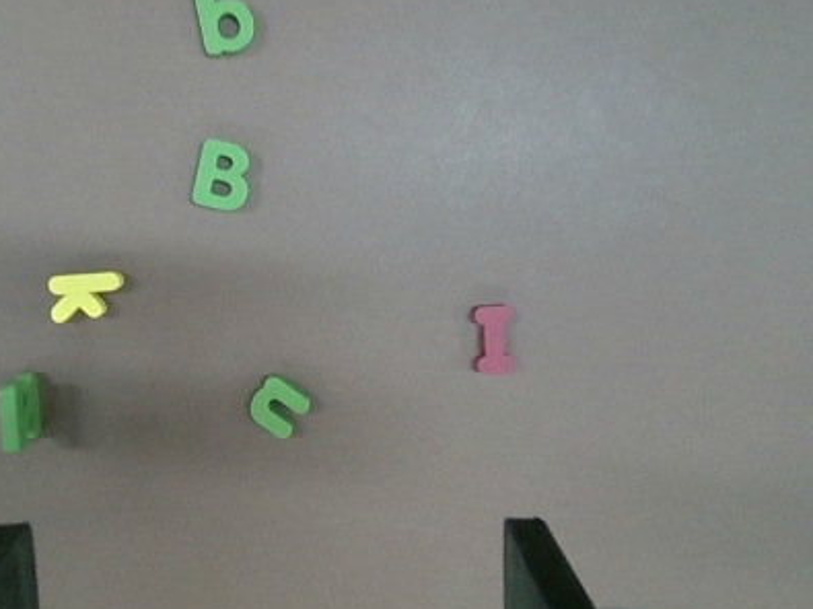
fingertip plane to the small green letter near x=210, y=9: 8.5 in
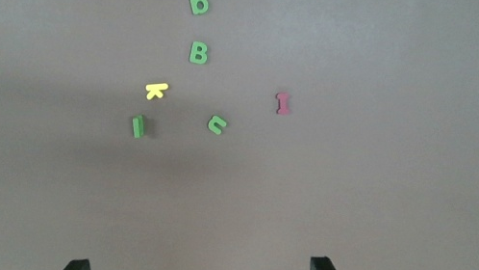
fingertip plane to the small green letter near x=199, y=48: 16.0 in
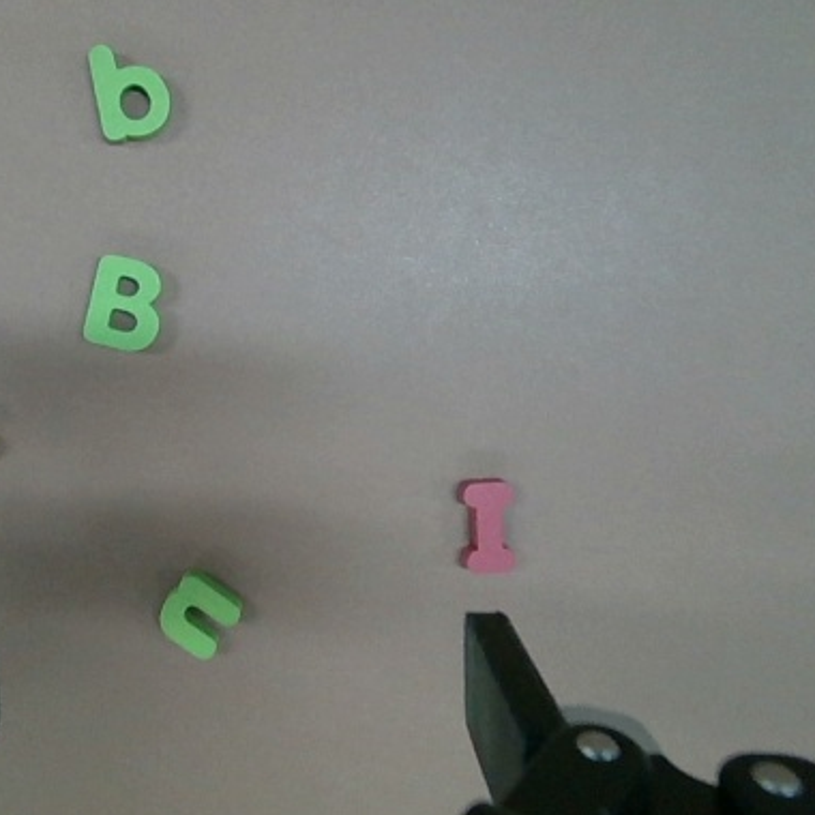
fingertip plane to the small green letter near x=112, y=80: 5.2 in
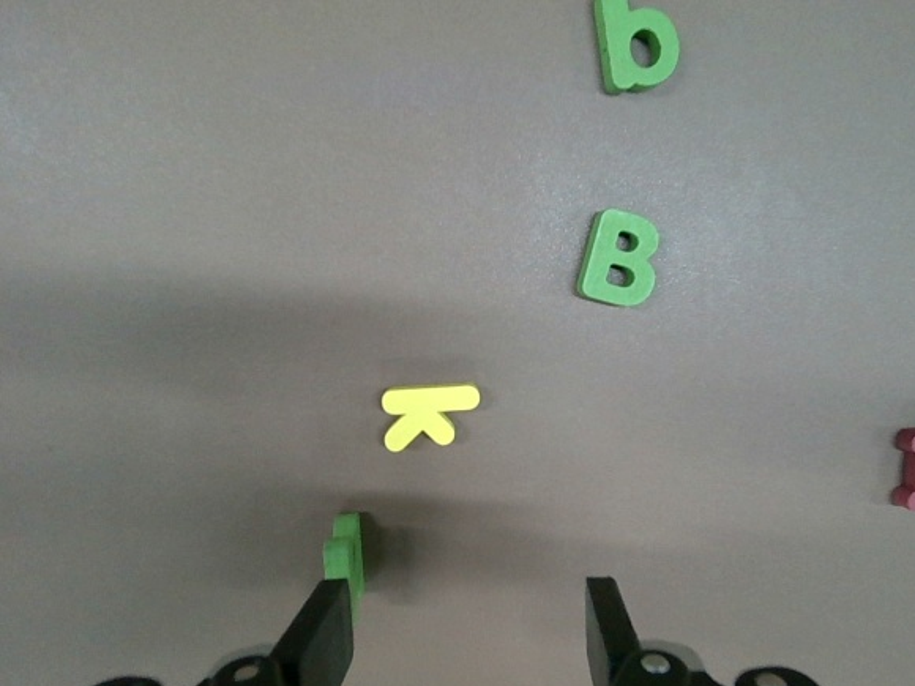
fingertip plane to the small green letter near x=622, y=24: 2.1 in
